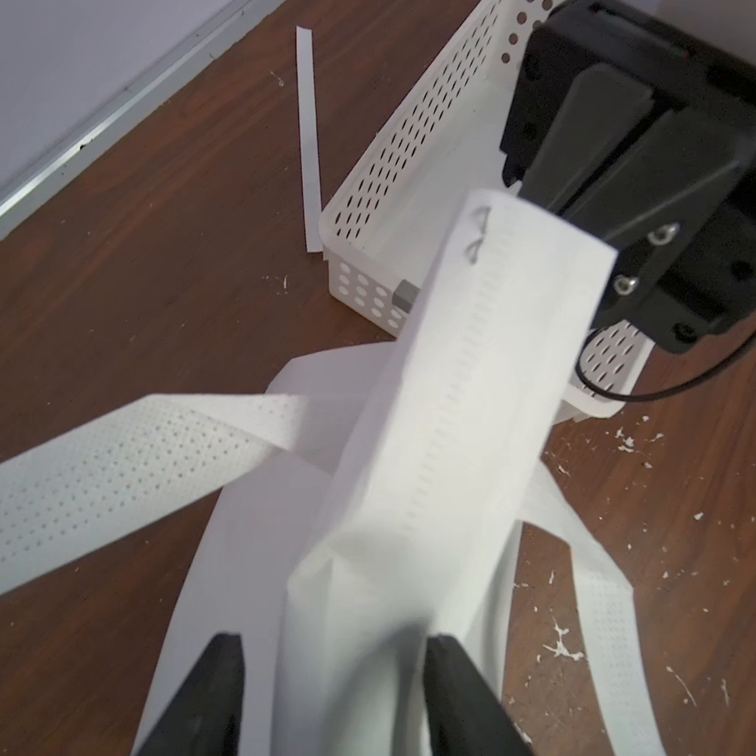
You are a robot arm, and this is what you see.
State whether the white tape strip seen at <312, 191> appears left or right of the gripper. Left.
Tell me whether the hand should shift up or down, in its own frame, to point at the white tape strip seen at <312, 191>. Up.
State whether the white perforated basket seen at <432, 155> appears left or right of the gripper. Right.
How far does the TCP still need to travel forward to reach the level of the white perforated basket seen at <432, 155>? 377 millimetres.
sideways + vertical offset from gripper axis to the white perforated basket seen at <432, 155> 90 millimetres to the right, then 72 millimetres up.
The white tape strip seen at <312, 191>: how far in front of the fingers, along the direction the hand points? 350 millimetres.
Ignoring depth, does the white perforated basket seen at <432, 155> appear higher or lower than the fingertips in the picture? Higher.
